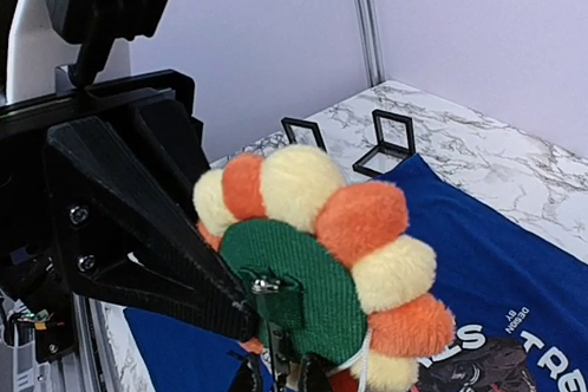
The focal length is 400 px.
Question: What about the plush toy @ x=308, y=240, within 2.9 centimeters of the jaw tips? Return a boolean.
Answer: False

